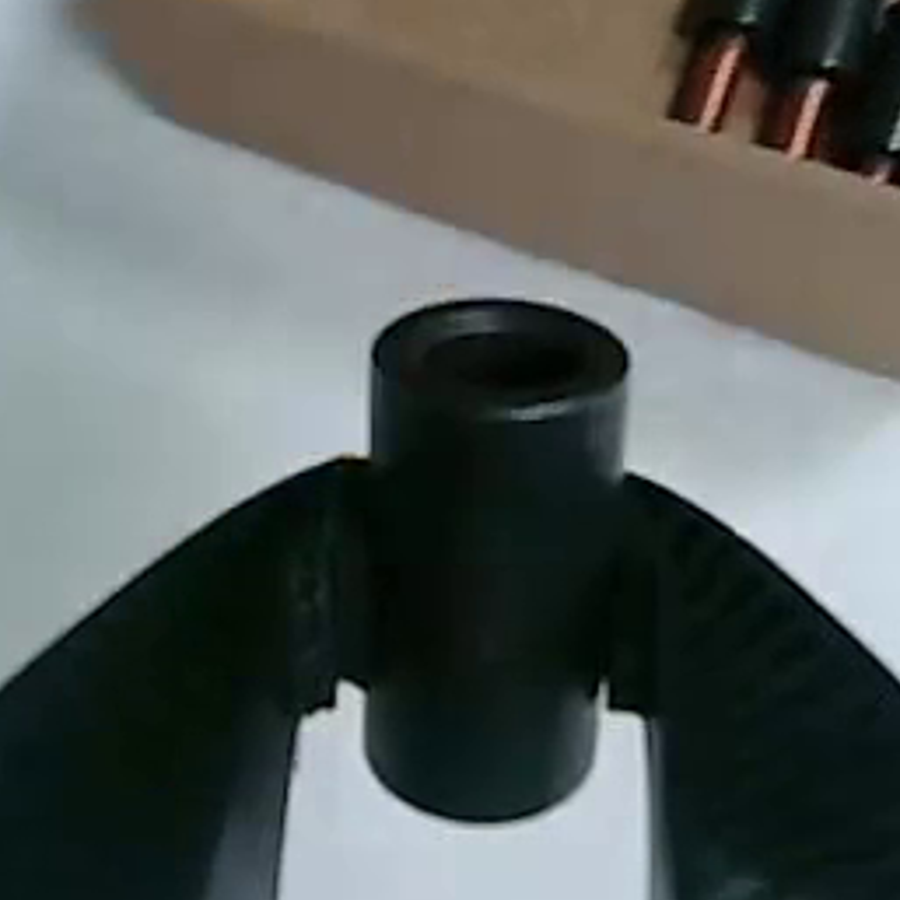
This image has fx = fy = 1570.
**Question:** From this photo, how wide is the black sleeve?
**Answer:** 0.022 m

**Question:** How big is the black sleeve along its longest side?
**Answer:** 0.045 m

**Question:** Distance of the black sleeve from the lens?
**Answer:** 0.124 m

